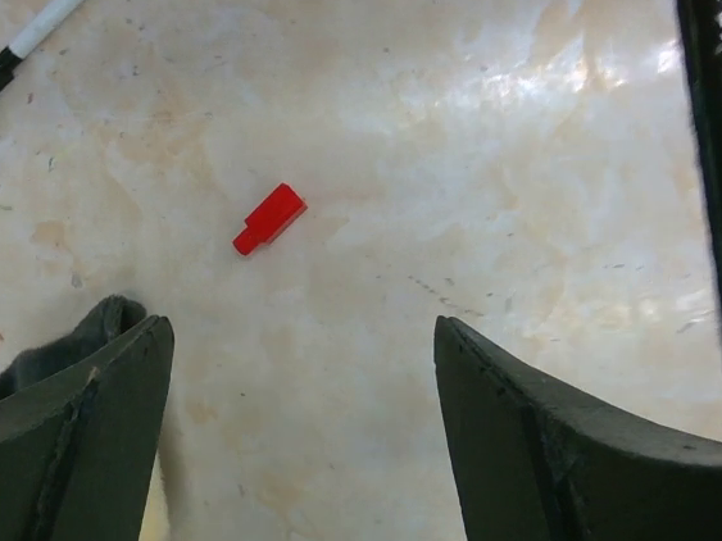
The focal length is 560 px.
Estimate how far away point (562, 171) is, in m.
0.212
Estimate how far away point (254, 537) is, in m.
0.242
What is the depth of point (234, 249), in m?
0.245
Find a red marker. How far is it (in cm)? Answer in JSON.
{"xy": [284, 205], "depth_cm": 23.1}
